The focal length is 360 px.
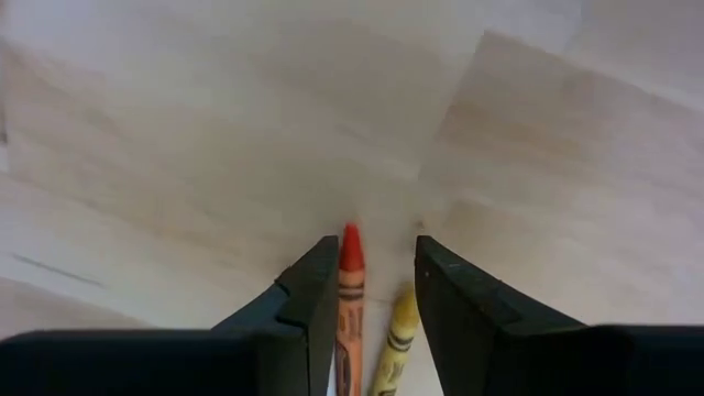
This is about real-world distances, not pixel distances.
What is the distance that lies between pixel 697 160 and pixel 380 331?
0.353ft

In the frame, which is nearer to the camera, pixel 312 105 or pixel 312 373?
pixel 312 373

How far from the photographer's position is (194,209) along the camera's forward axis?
117 millimetres

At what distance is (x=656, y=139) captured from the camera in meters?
0.096

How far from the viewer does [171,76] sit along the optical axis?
0.099 meters

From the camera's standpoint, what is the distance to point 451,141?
10.1 cm

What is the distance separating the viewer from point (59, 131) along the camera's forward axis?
10.9 cm

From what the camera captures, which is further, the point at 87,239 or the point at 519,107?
the point at 87,239

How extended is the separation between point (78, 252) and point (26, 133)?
0.044 m

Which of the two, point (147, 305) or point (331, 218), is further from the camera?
point (147, 305)

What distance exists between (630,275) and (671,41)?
0.070 metres

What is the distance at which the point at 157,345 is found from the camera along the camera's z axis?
1.30 inches

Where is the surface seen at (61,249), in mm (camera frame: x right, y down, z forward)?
(-105, 19, 128)

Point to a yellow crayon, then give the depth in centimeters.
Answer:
(395, 336), 12.2 centimeters

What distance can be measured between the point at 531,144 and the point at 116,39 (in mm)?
118

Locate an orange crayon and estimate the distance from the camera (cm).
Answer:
(351, 288), 11.5 cm

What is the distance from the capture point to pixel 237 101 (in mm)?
101

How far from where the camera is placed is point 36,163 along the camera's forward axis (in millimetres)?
114

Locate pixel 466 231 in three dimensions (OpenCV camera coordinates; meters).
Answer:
(0.037, 0.011, 0.112)
